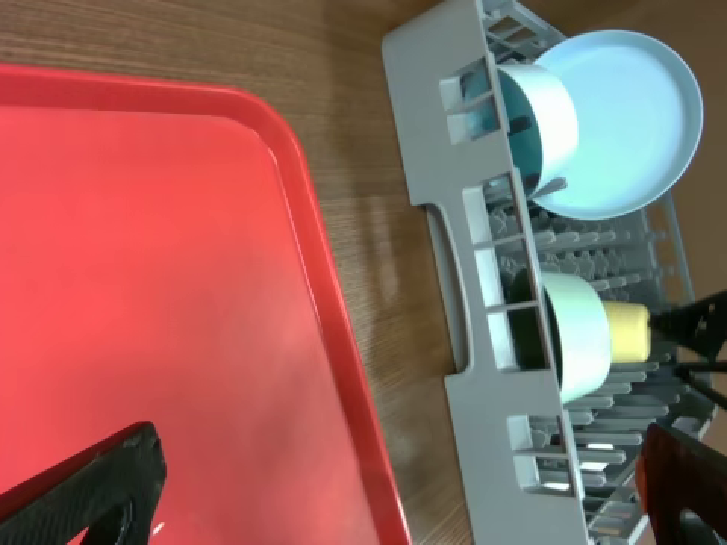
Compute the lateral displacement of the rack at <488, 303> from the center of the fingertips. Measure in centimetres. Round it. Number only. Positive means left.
-7
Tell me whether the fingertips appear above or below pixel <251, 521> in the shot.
above
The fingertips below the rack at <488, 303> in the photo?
yes
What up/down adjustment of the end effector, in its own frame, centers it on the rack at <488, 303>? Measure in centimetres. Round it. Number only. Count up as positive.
-12
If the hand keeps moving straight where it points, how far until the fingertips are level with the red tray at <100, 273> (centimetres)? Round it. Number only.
15
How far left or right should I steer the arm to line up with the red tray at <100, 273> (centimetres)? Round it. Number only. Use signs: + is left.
15
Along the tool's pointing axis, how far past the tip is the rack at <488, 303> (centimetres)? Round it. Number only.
27
